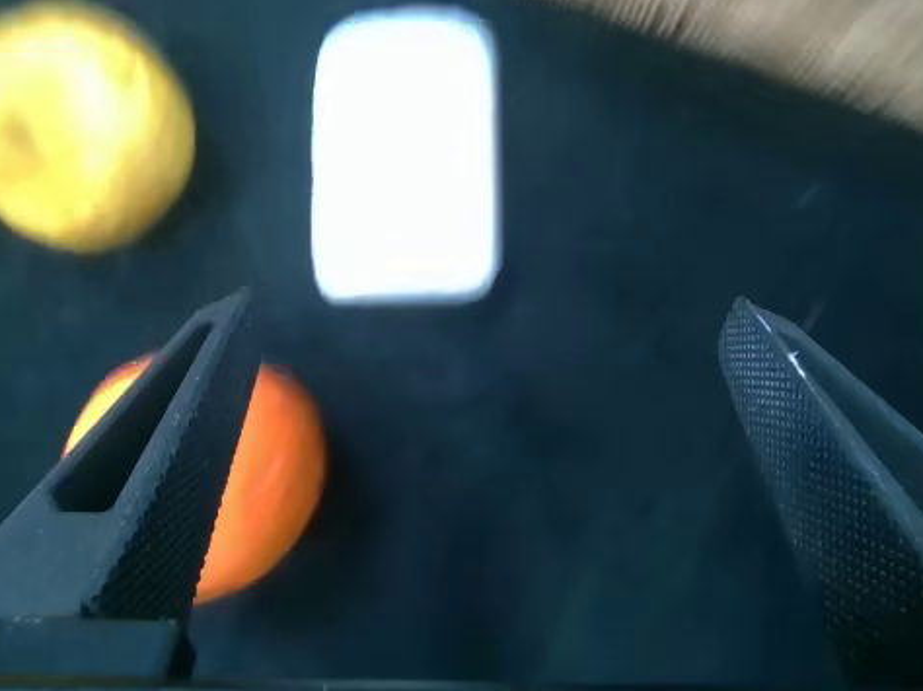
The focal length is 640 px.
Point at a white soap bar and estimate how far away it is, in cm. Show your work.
Position in the image: (406, 152)
Edges: (312, 154), (497, 154)
Size in pixels = 497 - 312 = 185 px
True size ≈ 6.0 cm
Distance = focal length * true size / size in pixels = 640 * 6.0 / 185 = 20.8 cm
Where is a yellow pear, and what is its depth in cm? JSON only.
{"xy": [26, 104], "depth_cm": 17.9}
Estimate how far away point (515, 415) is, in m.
0.215
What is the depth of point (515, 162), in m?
0.216
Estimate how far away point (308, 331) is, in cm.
22.7
